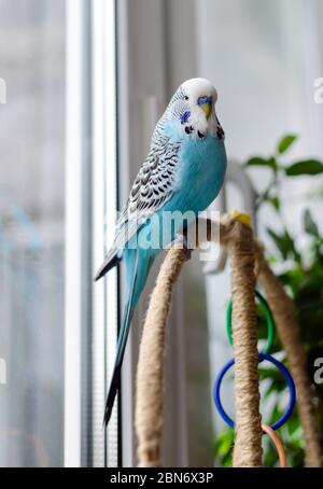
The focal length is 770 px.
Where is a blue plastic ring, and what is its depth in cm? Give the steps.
Position in the image: (288, 382)
Edges: (213, 393), (295, 390)
Size in pixels = √((295 - 213)² + (393 - 390)²) = 82 px
Physical size ≈ 4.5 cm
Distance = focal length × physical size / size in pixels = 770 × 4.5 / 82 = 42.3 cm
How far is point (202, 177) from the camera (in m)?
0.334
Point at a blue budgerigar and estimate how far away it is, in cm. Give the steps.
Position in the image: (167, 189)
Edges: (106, 421), (209, 82)
Size in pixels = √((209 - 106)² + (421 - 82)²) = 354 px
Physical size ≈ 15.5 cm
Distance = focal length × physical size / size in pixels = 770 × 15.5 / 354 = 33.7 cm
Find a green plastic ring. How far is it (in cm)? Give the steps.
Position in the image: (267, 320)
Edges: (226, 310), (274, 329)
Size in pixels = √((274 - 226)² + (329 - 310)²) = 52 px
Physical size ≈ 3.0 cm
Distance = focal length × physical size / size in pixels = 770 × 3.0 / 52 = 44.4 cm
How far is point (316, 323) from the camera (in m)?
0.519
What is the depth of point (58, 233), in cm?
40.0
